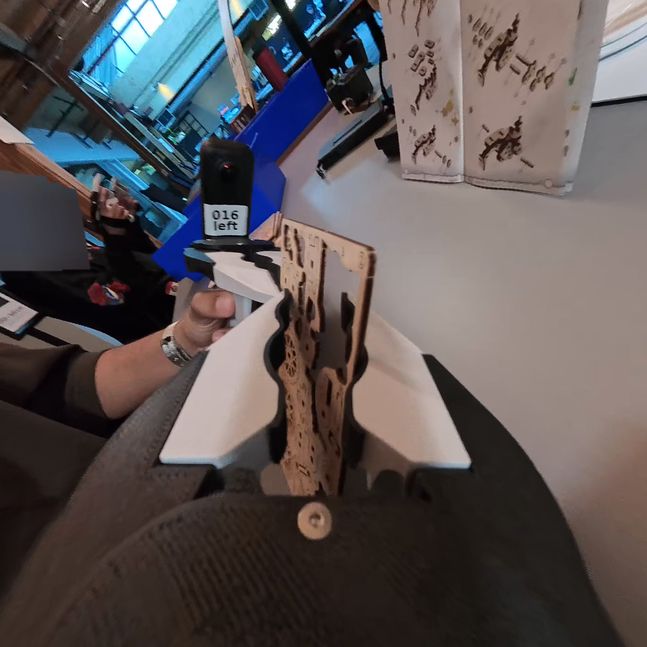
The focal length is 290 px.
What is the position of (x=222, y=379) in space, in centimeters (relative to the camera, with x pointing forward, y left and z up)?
(8.3, 2.9, -1.6)

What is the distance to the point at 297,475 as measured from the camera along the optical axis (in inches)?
6.43

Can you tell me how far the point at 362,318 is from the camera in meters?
0.092

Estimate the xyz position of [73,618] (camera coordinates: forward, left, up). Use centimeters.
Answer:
(4.0, 3.4, -4.0)

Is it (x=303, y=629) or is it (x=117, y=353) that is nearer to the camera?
(x=303, y=629)

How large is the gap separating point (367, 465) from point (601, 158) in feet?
0.791

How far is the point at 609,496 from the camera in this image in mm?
108

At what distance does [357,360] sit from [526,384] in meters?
0.099

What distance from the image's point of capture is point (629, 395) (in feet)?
0.393

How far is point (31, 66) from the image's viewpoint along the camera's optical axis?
4.216 metres

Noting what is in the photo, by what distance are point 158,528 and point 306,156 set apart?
2.447ft

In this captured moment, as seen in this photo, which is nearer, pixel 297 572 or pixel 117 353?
pixel 297 572

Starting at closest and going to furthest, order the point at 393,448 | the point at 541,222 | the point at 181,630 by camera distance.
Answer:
the point at 181,630 < the point at 393,448 < the point at 541,222

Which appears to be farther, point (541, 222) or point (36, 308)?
point (36, 308)

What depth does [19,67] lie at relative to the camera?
409.7 cm

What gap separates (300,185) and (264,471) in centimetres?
51.6

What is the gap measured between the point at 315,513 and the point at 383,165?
1.366 feet

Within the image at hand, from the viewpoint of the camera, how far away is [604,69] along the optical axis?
222 mm

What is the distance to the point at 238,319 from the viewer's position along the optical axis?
211mm

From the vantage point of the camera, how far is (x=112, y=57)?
4.821 m

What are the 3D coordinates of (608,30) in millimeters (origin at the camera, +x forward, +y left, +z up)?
(229, -222, 229)

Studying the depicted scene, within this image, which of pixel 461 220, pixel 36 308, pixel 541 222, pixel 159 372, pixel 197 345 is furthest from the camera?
pixel 36 308
